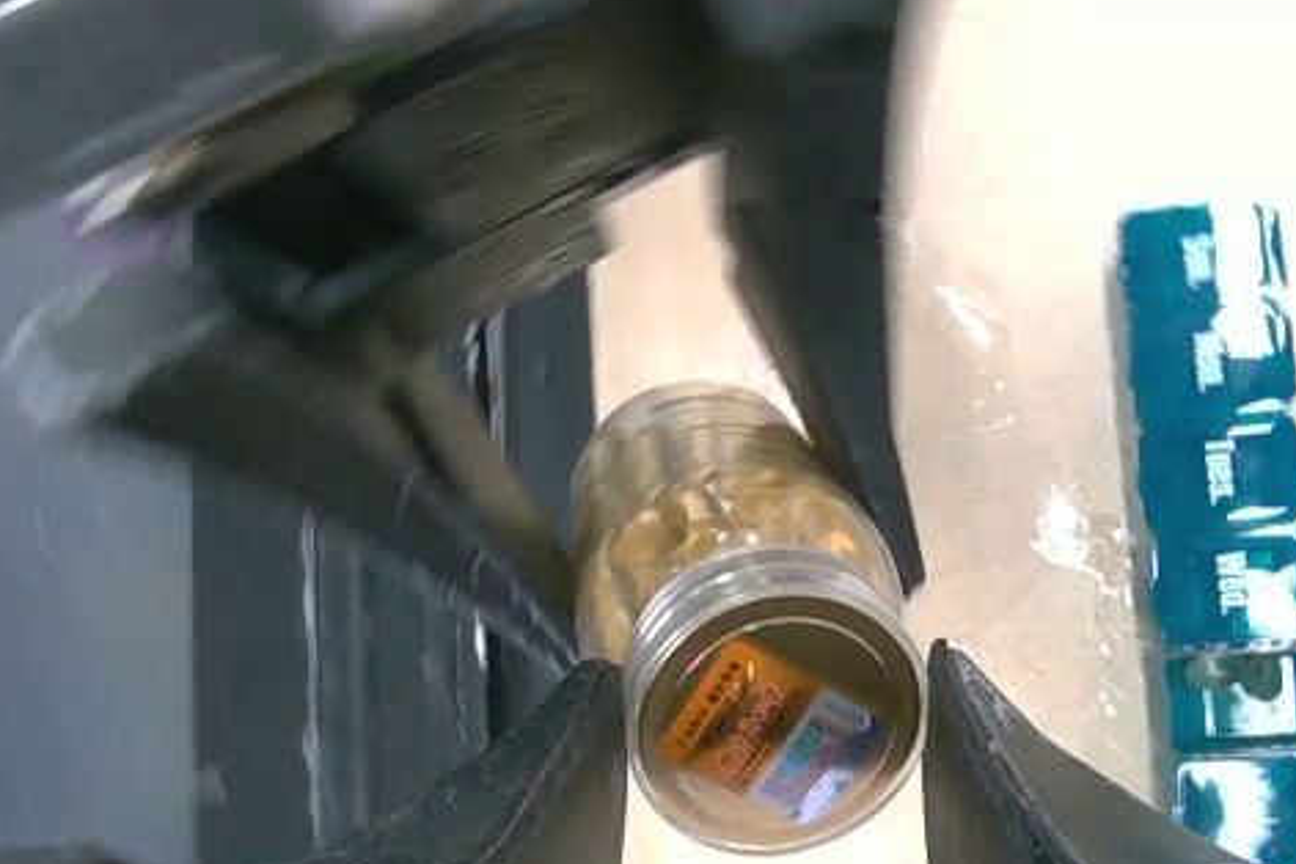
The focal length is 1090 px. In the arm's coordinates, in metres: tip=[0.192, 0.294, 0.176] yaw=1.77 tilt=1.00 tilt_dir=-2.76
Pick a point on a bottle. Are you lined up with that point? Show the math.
Bottle: at (738, 581)
Going straight down, the gripper lands at: (776, 675)
Error right in the image ~ 0.000 m
Error up in the image ~ 0.011 m
Image right, in the arm's axes = (cos(yaw), sin(yaw)) = (cos(1.77), sin(1.77)) = (-0.198, 0.980)
Image up, in the arm's axes = (-sin(yaw), cos(yaw)) = (-0.980, -0.198)
Move = error right * image right + error up * image up = 0.000 * (-0.198, 0.980) + 0.011 * (-0.980, -0.198) = (-0.011, -0.002) m
Goal = tip + move = (0.192, 0.294) + (-0.011, -0.002) = (0.181, 0.292) m
Distance to move = sqrt((-0.011)**2 + (-0.002)**2) = 0.011 m
Lined up (within 0.02 m)? 0.011 < 0.02, so yes
